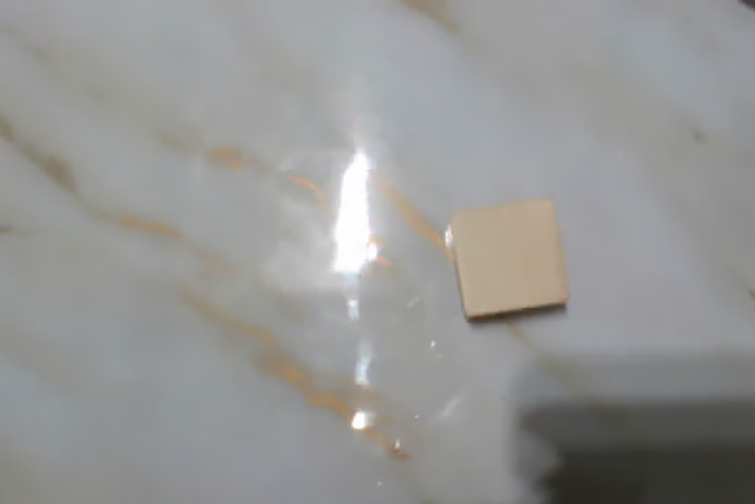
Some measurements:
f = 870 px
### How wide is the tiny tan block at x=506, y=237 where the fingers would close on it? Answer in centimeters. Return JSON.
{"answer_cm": 3.0}

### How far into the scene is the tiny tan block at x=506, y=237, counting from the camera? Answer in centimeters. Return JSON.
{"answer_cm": 24.2}

